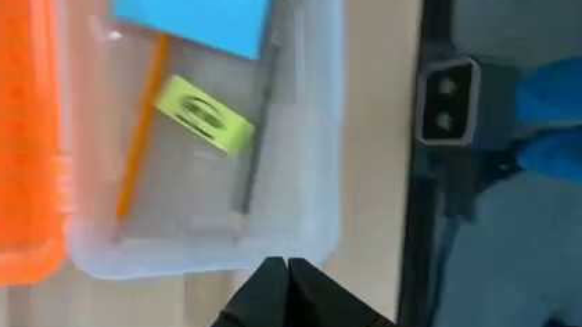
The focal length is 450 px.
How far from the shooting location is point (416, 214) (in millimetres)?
280

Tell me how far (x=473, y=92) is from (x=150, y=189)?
172 mm

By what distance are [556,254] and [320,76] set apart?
127.1 centimetres

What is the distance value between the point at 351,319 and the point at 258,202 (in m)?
0.183

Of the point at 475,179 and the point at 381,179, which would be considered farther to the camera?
the point at 381,179

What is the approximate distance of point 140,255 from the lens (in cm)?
23.2

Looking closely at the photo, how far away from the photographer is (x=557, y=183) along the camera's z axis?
1.265 metres

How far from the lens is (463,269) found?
1196 millimetres

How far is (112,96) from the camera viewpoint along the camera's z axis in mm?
229

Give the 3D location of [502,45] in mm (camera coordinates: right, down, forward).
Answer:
(516, -288, 1175)

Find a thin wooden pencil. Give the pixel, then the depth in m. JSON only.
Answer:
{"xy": [139, 129], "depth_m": 0.231}

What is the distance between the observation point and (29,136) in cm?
21.9

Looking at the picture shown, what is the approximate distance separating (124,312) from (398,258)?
16.5 cm

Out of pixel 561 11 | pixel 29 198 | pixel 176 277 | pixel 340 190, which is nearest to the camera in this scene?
pixel 29 198

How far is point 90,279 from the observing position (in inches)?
9.05

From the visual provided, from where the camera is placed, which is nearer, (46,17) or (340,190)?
(46,17)

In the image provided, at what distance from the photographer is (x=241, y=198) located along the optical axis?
0.250m

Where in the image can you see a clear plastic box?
(312, 157)

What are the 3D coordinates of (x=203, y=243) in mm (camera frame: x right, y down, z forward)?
(-49, 45, 245)
